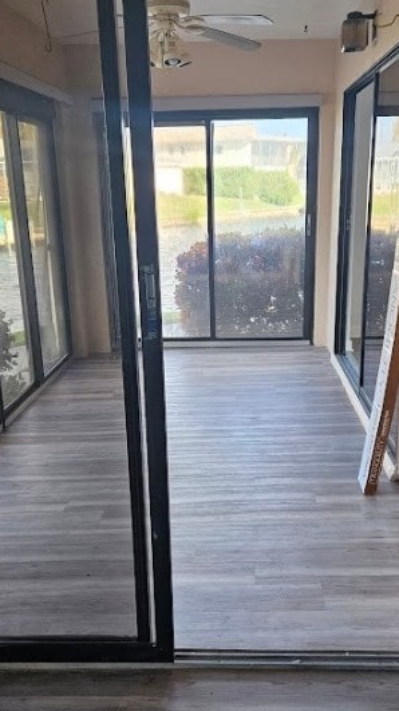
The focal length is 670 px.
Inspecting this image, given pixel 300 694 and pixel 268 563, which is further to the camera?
pixel 268 563

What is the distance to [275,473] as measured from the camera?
3.52 metres

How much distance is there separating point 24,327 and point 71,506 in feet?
6.25

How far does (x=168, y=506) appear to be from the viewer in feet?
6.71

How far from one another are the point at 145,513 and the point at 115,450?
4.85ft

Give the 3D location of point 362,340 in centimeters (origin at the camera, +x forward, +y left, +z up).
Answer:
(447, -110, 10)

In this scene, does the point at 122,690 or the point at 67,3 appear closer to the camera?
the point at 122,690

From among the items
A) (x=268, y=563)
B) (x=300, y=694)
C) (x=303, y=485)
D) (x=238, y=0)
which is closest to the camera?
(x=300, y=694)

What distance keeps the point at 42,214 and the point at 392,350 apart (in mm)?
3121

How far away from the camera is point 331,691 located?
200cm

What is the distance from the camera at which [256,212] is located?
241 inches

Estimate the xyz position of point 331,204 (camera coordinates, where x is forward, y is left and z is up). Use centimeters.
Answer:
(587, -116, 132)

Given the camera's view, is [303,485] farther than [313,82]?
No

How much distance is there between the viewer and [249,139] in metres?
6.02

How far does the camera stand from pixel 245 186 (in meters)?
6.10

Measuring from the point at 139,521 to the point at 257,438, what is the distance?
2.02m

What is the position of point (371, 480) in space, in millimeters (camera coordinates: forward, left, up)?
(3241, -857, -620)

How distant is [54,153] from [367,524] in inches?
146

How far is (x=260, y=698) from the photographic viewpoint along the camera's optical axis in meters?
1.99

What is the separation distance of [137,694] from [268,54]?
205 inches

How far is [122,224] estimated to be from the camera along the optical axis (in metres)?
1.83

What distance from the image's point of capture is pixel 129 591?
2.43 metres

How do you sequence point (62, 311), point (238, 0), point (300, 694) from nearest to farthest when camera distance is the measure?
point (300, 694)
point (238, 0)
point (62, 311)
